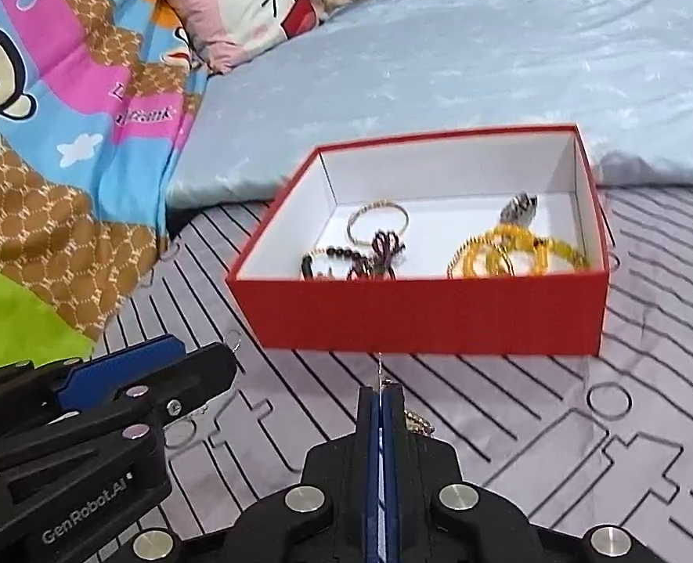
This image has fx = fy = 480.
How far does the camera sit from the spot at [89, 285] (metres)? Measured from the camera, the spot at [89, 285] is 0.504 meters away.
Please compute the straight-line distance between the spot at [251, 166] and the spot at [118, 417]. In metres, please. The distance separating the spot at [251, 166] and the spot at [118, 417] is roughly 0.417 meters.
Using depth, how far is the spot at [89, 285] from the spot at [377, 442] (metres)? In the real scene, the spot at [89, 285] and the spot at [377, 442] are separated by 0.506 meters, point to point.
distance from camera to the spot at [377, 442] (metres)? In this image, the depth of the spot at [377, 442] is roughly 0.099 meters.
Less than 0.052 meters between the lens and the spot at [118, 417]? Write 1 for yes and 0 for no. 0
